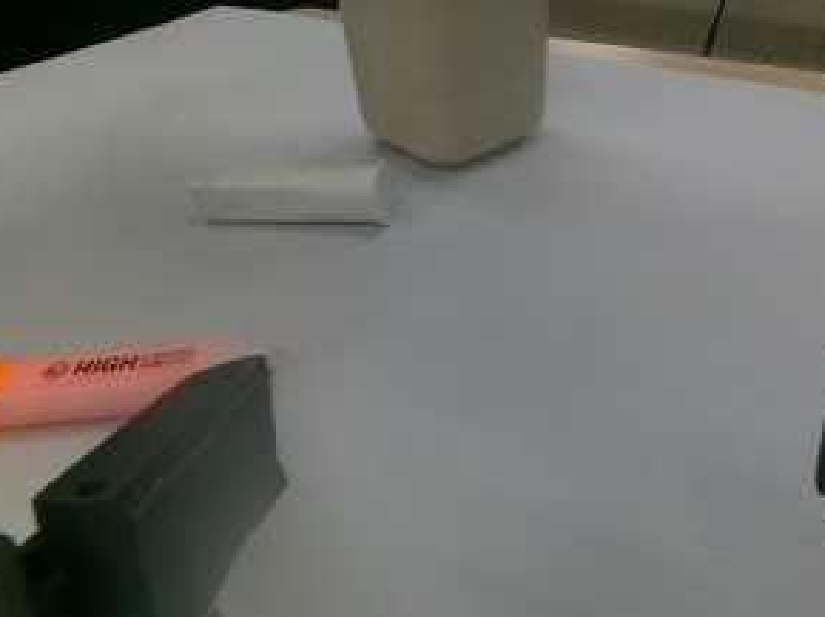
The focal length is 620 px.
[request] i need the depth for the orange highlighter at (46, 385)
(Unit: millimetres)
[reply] About 187 mm.
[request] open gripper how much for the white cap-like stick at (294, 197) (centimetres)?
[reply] 2.4 cm
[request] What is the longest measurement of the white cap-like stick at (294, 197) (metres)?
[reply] Looks like 0.092 m.
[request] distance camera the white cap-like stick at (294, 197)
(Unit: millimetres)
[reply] Close to 275 mm.
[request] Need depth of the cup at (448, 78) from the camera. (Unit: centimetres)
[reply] 27.6 cm, roughly.
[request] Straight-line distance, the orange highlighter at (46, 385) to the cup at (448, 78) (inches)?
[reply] I get 7.7 in.
